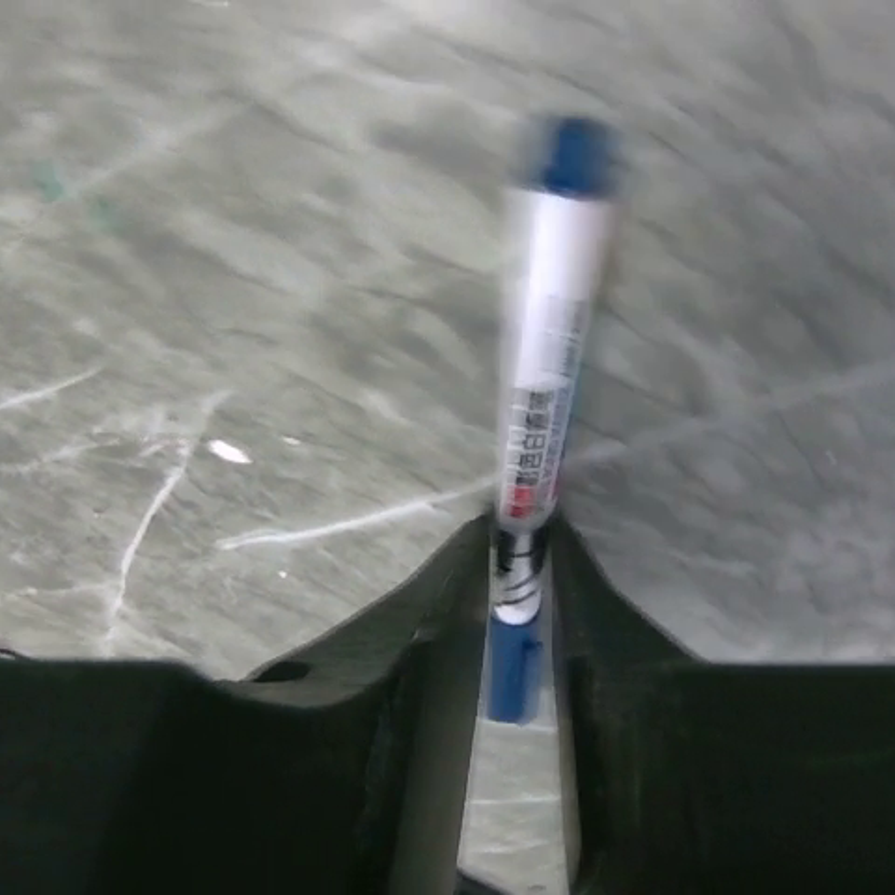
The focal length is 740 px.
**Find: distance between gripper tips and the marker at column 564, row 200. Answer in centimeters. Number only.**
7.0

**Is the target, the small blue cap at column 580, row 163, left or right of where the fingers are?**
right

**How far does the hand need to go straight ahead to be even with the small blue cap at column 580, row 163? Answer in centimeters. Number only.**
1.3

